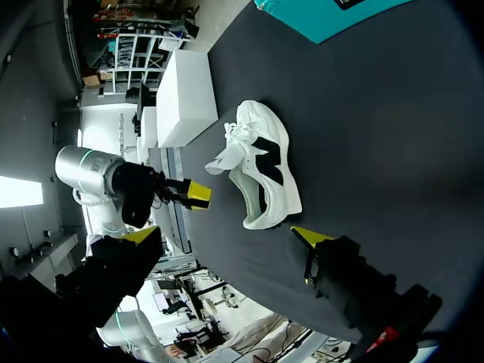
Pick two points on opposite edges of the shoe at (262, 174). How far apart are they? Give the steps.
True span ~ 23.9 cm
Edge pixels: (228, 123), (289, 214)
Apparent span = sqrt((289 - 228)**2 + (214 - 123)**2) = 110 px
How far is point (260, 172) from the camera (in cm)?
33.2
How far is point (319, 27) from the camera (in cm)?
20.6
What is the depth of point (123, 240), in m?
0.079
